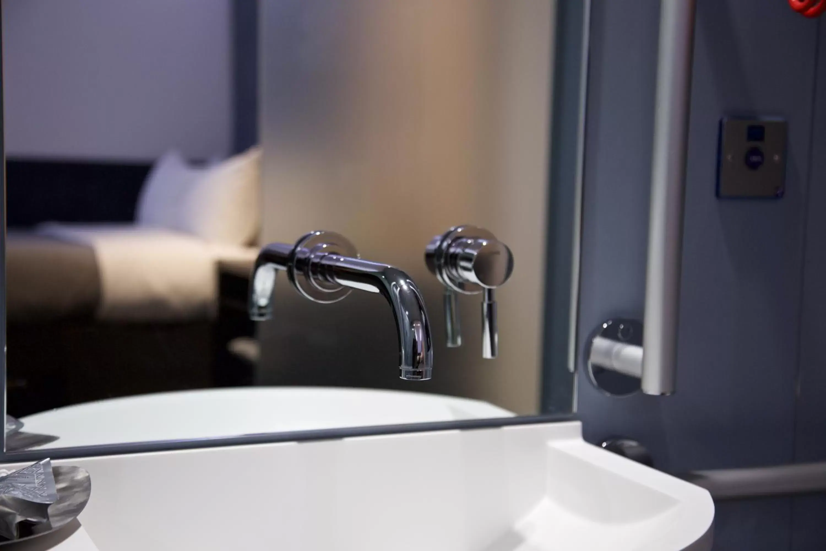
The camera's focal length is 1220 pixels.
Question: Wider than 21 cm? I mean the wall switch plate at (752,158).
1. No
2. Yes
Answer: 1

